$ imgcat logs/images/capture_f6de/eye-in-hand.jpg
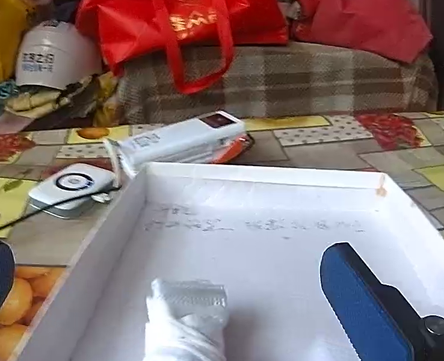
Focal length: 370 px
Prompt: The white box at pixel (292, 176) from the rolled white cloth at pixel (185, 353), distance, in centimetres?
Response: 22.7

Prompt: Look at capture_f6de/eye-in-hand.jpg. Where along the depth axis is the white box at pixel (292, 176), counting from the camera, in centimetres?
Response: 35.5

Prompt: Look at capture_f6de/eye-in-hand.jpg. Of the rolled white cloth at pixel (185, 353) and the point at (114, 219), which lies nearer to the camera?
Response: rolled white cloth at pixel (185, 353)

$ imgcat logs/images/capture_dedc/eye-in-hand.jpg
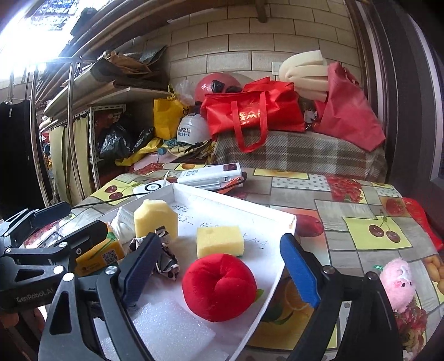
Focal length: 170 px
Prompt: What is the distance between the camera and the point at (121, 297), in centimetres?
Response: 5.4

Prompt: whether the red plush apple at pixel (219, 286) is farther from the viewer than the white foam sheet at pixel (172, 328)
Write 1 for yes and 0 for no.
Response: 1

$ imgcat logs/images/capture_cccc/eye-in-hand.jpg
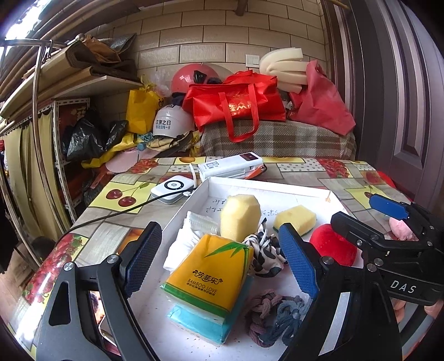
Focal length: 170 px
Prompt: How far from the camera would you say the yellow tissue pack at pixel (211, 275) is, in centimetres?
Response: 11.2

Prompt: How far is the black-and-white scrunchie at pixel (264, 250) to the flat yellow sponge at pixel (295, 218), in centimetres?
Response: 8.8

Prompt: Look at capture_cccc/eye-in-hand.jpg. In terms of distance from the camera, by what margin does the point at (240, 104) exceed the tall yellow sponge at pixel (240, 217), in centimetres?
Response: 40.9

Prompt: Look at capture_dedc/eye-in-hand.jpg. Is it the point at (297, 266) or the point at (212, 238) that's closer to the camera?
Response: point at (297, 266)

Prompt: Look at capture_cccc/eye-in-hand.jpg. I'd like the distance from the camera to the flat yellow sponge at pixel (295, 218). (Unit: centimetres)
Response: 22.1

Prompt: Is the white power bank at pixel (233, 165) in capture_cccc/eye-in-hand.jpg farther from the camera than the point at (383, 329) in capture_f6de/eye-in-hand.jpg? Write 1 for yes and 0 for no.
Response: 1

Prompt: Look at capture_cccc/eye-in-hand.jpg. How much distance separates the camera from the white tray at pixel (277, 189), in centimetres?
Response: 30.2

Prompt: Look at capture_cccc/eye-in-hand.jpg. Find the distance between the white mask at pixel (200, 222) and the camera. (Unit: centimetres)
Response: 20.3

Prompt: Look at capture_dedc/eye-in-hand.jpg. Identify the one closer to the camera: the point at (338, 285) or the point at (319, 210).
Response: point at (338, 285)

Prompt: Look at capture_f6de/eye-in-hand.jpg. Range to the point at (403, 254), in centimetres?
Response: 28.6

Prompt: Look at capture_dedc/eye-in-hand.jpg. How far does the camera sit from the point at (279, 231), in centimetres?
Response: 23.8

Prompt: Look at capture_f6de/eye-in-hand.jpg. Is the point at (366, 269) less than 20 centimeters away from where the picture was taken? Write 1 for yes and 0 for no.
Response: 1

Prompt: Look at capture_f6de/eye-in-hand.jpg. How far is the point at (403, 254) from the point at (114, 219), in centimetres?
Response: 23.8

